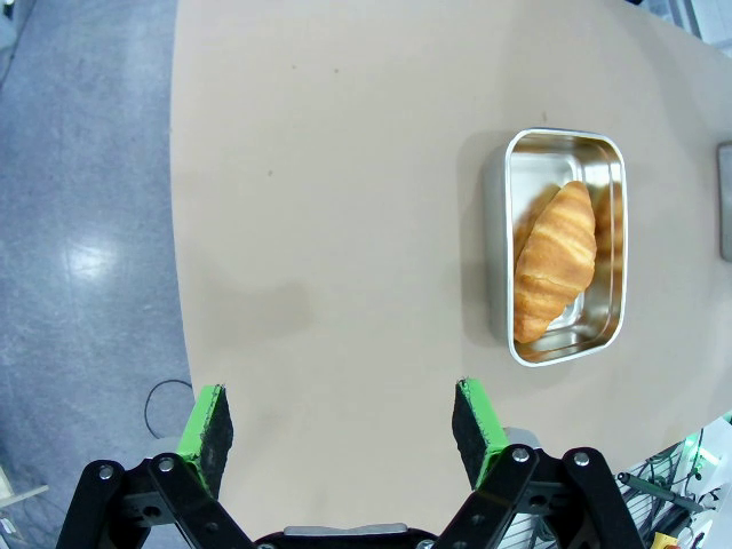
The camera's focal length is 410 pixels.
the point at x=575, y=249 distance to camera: 11.9 inches.
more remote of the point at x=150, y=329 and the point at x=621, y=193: The point at x=150, y=329.
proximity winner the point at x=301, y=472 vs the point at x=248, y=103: The point at x=248, y=103.
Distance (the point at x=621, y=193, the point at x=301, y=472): 14.8 inches.
